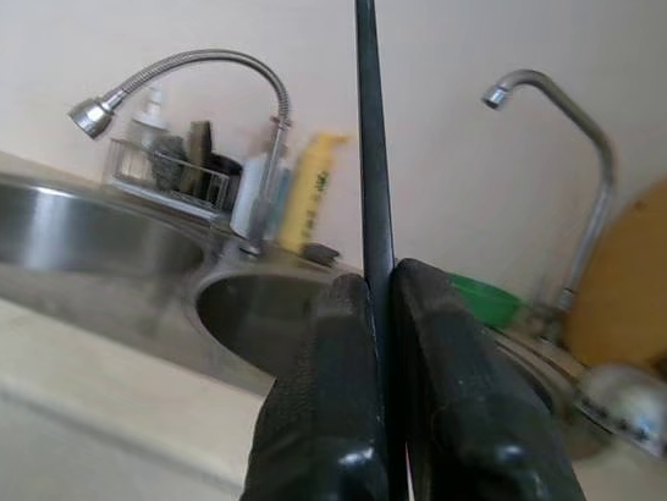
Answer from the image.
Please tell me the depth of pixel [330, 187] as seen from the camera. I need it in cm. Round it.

78 centimeters, roughly.

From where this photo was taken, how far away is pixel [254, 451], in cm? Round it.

Around 6 centimeters.

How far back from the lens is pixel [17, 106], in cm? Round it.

86 centimeters or so.

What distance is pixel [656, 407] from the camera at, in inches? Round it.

Estimated at 17 inches.

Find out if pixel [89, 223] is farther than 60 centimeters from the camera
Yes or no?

Yes.

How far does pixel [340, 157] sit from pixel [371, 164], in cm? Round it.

Roughly 67 centimeters in a straight line.

